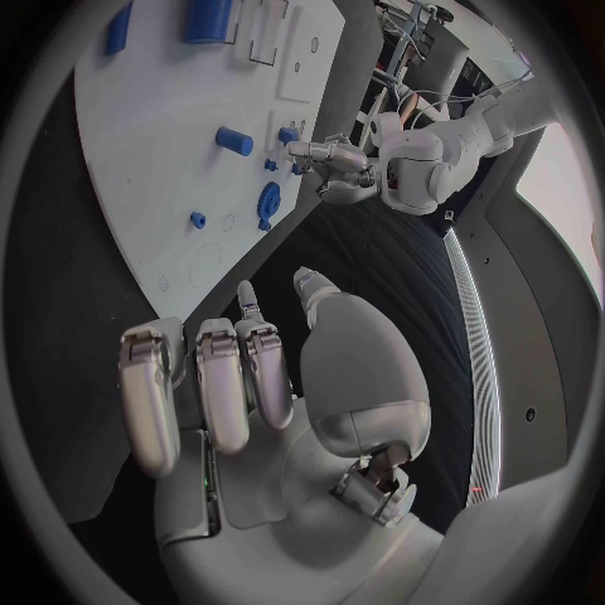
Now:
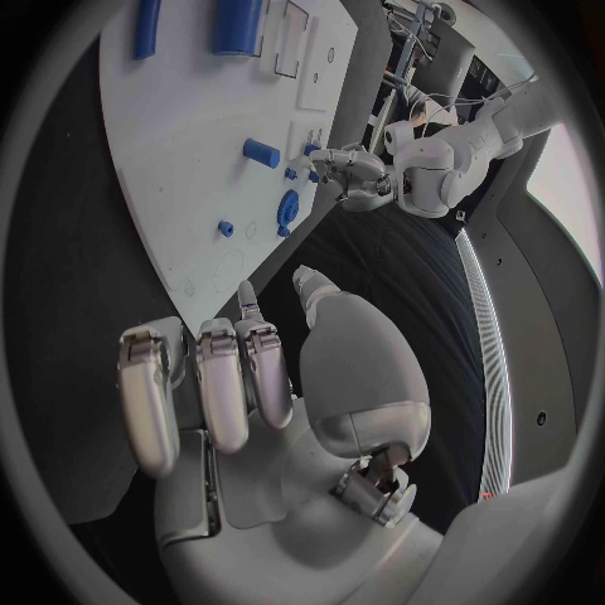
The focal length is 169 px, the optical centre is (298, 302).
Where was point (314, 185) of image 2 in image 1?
[298, 178]
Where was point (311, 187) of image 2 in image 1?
[295, 180]
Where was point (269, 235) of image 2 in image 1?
[249, 228]
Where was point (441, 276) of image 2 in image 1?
[429, 274]
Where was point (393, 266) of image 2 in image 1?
[381, 263]
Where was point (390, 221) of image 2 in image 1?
[377, 218]
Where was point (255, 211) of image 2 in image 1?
[231, 202]
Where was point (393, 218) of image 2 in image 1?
[381, 215]
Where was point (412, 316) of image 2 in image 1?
[399, 313]
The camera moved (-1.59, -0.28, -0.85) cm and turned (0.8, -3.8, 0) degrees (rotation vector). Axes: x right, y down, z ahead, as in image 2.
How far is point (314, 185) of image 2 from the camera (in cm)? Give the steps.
Same point in image 1: (298, 178)
Lens distortion: too large to triangulate
Depth: about 38.2 cm
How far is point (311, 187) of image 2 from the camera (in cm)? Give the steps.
Same point in image 1: (295, 180)
Lens distortion: too large to triangulate
Depth: about 37.3 cm
